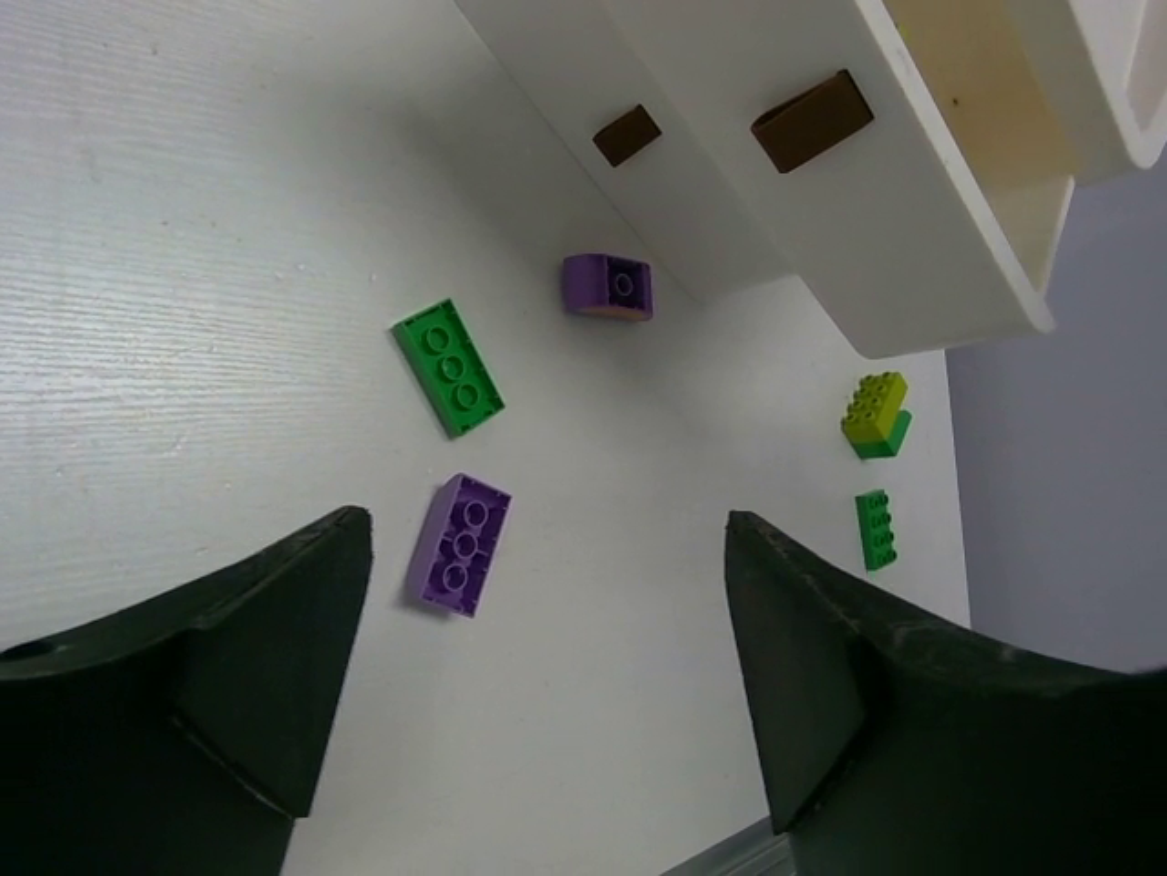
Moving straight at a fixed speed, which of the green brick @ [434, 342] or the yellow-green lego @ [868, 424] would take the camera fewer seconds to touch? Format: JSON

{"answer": "the green brick"}

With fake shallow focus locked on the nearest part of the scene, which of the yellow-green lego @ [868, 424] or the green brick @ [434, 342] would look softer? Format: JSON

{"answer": "the yellow-green lego"}

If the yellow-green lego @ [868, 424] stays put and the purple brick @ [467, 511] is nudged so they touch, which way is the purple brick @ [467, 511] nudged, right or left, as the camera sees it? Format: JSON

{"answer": "right"}

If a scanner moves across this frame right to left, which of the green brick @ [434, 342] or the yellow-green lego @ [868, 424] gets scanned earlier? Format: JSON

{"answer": "the yellow-green lego"}

